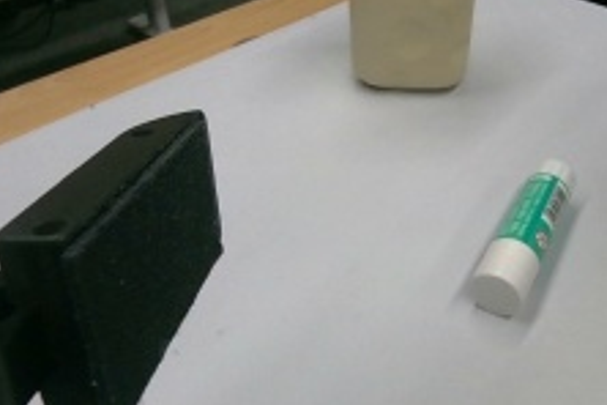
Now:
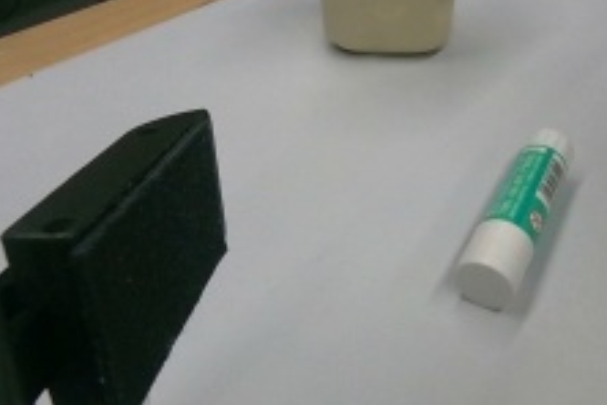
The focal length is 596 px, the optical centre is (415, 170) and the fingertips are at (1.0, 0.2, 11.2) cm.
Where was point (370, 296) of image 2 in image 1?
[394, 305]
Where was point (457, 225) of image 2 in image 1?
[471, 244]
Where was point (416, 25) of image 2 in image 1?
[436, 65]
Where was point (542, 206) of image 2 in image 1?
[547, 227]
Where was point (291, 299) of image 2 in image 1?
[319, 309]
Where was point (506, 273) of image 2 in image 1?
[515, 284]
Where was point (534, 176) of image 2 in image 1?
[540, 201]
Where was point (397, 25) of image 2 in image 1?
[418, 65]
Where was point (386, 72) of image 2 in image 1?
[408, 107]
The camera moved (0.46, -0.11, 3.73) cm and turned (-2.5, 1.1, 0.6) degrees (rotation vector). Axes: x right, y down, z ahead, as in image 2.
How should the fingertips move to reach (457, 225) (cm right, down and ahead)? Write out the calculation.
In image 1: (471, 244)
Lens distortion: small
Without the rotation = (471, 244) rotated by (2.5, -1.1, -0.6) degrees = (460, 217)
Disparity in y = 217 − 225 = -8 px, too small to triangulate
Depth by eye ≈ 27.2 cm
Right of the camera = (x − centre x) × depth ÷ focal length = (457 − 415) × 27.2 ÷ 596 = 1.9 cm
Down from the camera = (y − centre y) × depth ÷ focal length = (225 − 170) × 27.2 ÷ 596 = 2.5 cm
From the fingertips = (right, down, depth) − fingertips = (1.9, 2.5, 27.2) − (1.0, 0.2, 11.2) = (0.9, 2.3, 16.0) cm
If I closed now, would that point be between the fingertips? no
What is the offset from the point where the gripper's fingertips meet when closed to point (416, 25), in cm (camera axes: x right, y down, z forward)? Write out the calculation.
In image 1: (436, 65)
Lens distortion: small, but the parallax is too slight for a reliable depth
Depth by eye ≈ 36.1 cm
Right of the camera = (x − centre x) × depth ÷ focal length = (416 − 415) × 36.1 ÷ 596 = 0.1 cm
Down from the camera = (y − centre y) × depth ÷ focal length = (25 − 170) × 36.1 ÷ 596 = -8.8 cm
From the fingertips = (right, down, depth) − fingertips = (0.1, -8.8, 36.1) − (1.0, 0.2, 11.2) = (-0.9, -9.0, 24.9) cm
If I closed now, would that point be between the fingertips? no
